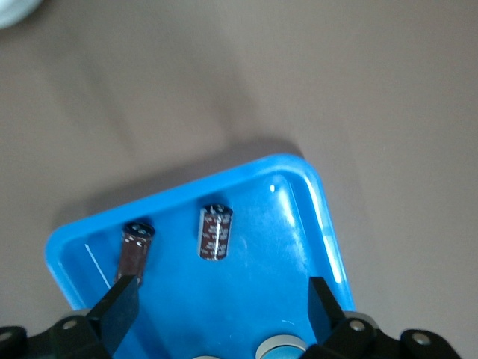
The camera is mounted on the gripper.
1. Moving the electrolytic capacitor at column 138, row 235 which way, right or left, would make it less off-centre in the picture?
right
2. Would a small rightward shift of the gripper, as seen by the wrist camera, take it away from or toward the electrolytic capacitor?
away from
